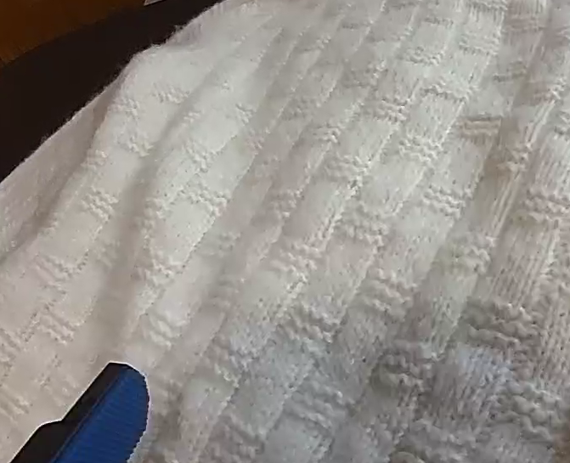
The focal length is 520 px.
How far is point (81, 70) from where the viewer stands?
48.4 centimetres

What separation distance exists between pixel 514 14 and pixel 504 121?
0.221ft

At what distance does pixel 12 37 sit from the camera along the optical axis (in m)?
0.90

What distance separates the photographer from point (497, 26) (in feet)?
0.63

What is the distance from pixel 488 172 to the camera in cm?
15.2

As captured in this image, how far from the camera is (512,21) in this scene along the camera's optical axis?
0.626 ft

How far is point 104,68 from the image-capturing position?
0.45 metres

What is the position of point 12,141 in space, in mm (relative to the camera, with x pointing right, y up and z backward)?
(-267, 82, -451)

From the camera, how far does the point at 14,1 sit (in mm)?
883

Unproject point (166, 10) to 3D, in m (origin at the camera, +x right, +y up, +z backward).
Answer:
(-0.127, 0.221, -0.489)

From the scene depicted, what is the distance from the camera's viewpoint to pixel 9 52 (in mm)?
898

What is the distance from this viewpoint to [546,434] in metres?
0.10

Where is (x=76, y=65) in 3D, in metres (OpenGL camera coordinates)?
(-0.230, 0.172, -0.510)

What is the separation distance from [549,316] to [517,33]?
4.97 inches

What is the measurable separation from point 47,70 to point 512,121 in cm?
57.7
